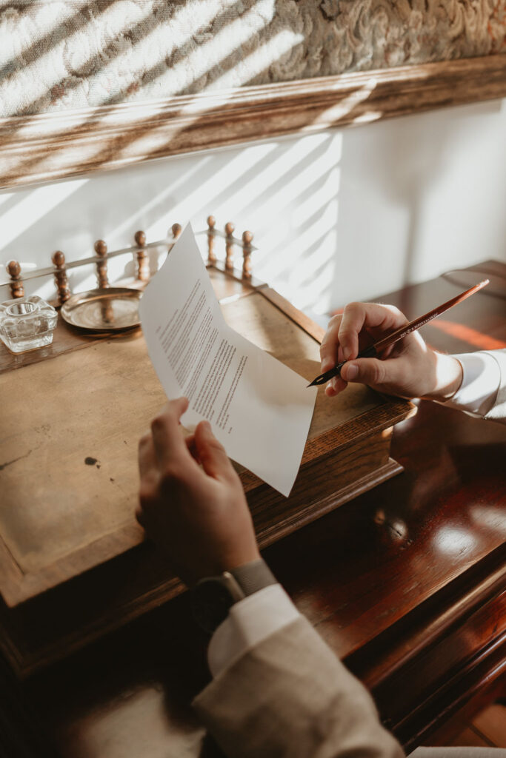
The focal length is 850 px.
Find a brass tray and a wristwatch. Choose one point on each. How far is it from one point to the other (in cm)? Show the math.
Brass tray: at (103, 309), depth: about 97.7 cm
Wristwatch: at (227, 592), depth: about 59.9 cm
Gap across the image: about 27.8 cm
Depth gap = 97.7 - 59.9 = 37.8 cm
Distance = sqrt(gap across the image^2 + depth gap^2) = sqrt(27.8^2 + 37.8^2) = 46.9 cm
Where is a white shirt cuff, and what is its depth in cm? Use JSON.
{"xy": [250, 625], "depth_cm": 59.2}
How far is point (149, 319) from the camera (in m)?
0.690
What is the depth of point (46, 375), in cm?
84.5
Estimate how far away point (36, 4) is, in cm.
84.5
